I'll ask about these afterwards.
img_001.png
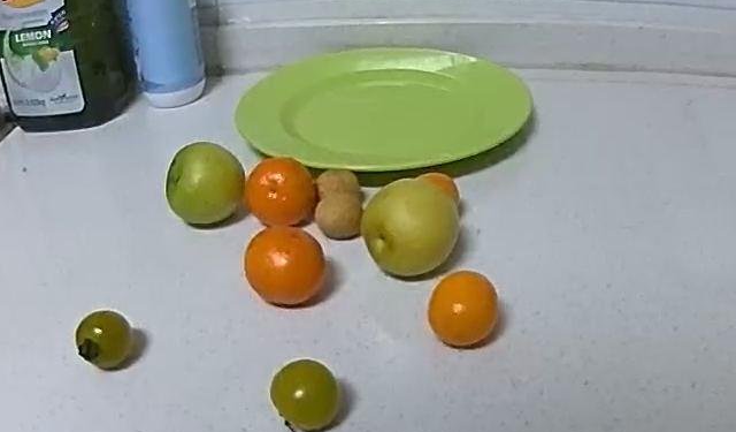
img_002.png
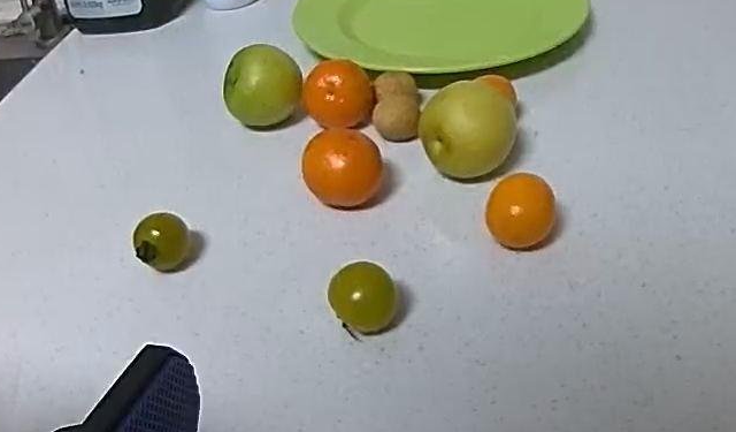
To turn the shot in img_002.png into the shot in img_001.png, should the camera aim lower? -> No.
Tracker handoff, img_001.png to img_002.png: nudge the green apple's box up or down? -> Up.
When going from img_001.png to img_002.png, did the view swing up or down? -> Down.
